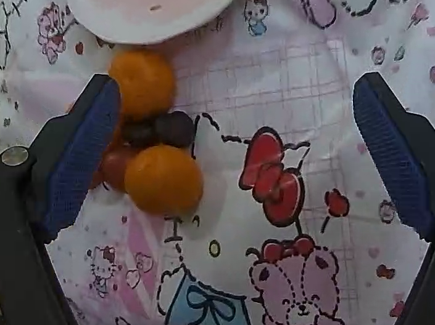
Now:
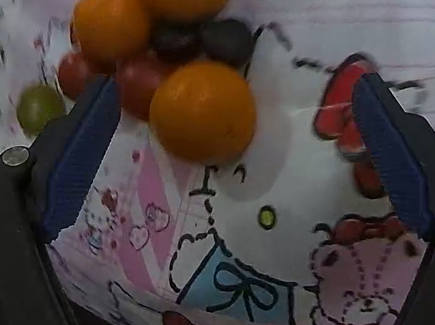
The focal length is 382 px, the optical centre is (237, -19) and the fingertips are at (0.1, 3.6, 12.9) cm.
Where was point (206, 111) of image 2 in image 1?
[164, 174]
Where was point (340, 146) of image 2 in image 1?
[256, 193]
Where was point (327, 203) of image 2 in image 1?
[253, 233]
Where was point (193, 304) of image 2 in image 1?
[177, 323]
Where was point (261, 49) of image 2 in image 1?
[200, 132]
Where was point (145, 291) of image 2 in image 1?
[141, 318]
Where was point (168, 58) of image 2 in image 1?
[137, 146]
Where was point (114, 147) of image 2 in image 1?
[107, 213]
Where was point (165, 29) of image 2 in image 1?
[131, 125]
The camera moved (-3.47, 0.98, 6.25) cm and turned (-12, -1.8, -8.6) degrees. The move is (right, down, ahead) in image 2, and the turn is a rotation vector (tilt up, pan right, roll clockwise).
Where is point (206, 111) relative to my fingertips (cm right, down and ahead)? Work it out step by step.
Match in image 1: (164, 174)
Lens distortion: too large to triangulate
Depth by eye ≈ 13.3 cm
Right of the camera ≈ -1.1 cm
Down from the camera ≈ 4.7 cm
Offset = (right, down, depth) - fingertips = (-1.1, 4.7, 13.3) - (0.1, 3.6, 12.9) = (-1.2, 1.1, 0.4) cm
Would closing now pinch that exact spot? maybe
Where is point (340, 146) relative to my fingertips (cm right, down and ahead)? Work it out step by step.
Match in image 1: (256, 193)
Lens distortion: too large to triangulate
Depth by eye ≈ 12.3 cm
Right of the camera ≈ 3.7 cm
Down from the camera ≈ 5.9 cm
Offset = (right, down, depth) - fingertips = (3.7, 5.9, 12.3) - (0.1, 3.6, 12.9) = (3.6, 2.3, -0.6) cm
Would closing now pinch that exact spot? no
